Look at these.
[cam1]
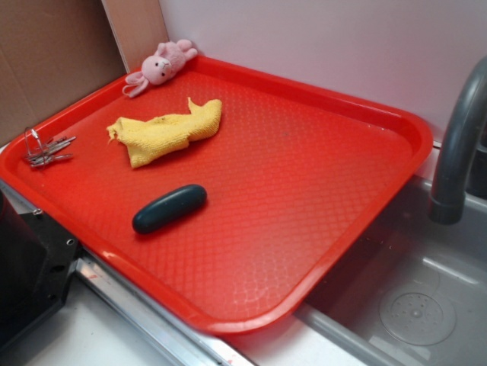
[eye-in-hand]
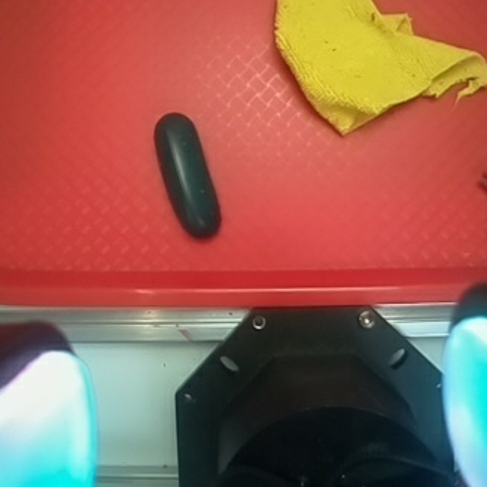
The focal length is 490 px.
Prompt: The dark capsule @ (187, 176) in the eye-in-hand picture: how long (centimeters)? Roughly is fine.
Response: 7

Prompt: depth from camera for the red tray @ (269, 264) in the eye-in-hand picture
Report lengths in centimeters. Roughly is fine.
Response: 28

